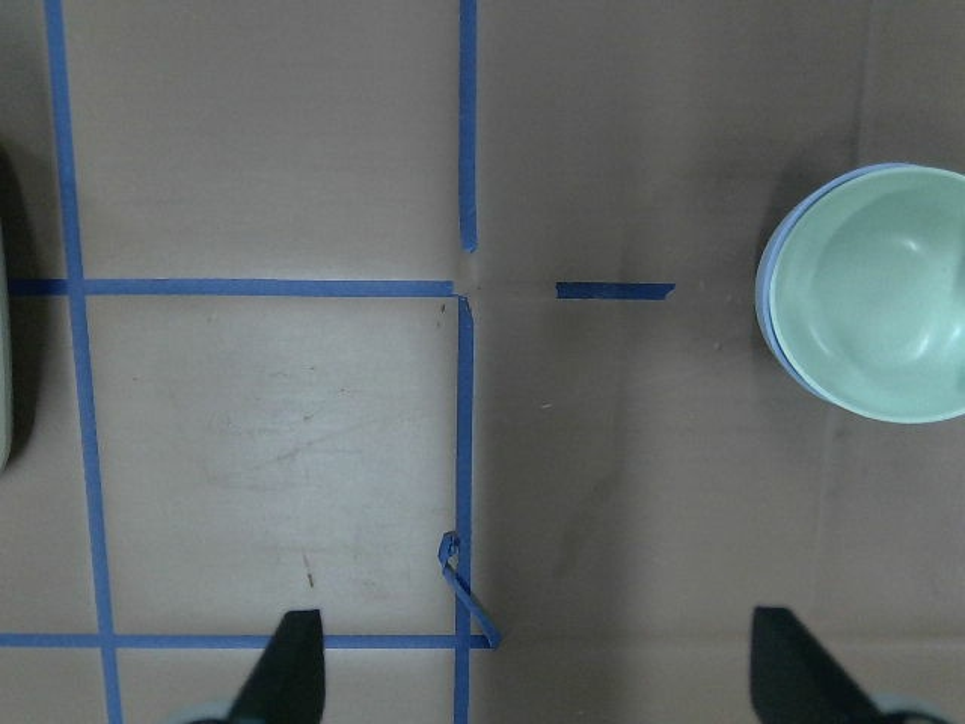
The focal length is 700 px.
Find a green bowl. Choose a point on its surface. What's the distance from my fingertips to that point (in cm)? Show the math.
Where the fingertips would meet: at (540, 615), depth: about 16.0 cm
Green bowl: at (869, 272), depth: about 42.9 cm
Forward = object depth - fingertip depth = 42.9 - 16.0 = 26.9 cm
Right of the fingertips: about 22.2 cm
Down from the fingertips: about -11.3 cm
Straight-line distance = sqrt(forward^2 + right^2 + down^2) = sqrt(26.9^2 + 22.2^2 + (-11.3)^2) = 36.7 cm
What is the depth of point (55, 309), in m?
0.432
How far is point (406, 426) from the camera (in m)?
0.449
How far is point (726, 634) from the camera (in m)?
0.479
